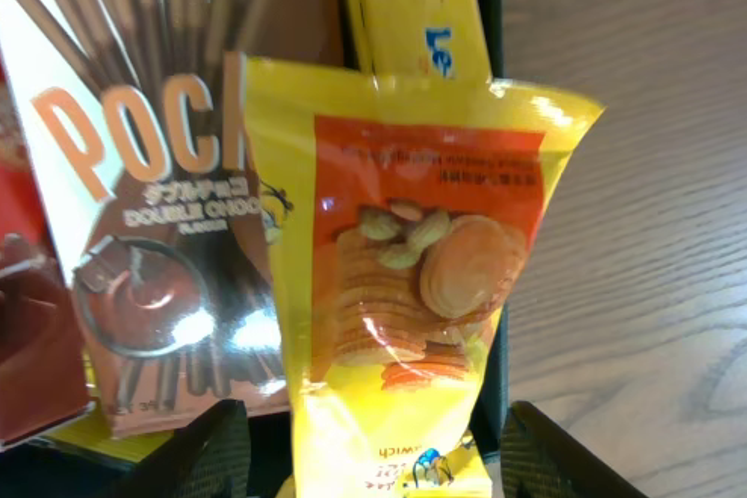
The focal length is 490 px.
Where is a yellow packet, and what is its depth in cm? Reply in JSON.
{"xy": [416, 21], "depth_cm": 10.5}
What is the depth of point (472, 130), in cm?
9.3
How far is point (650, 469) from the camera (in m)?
0.268
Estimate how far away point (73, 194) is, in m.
0.112
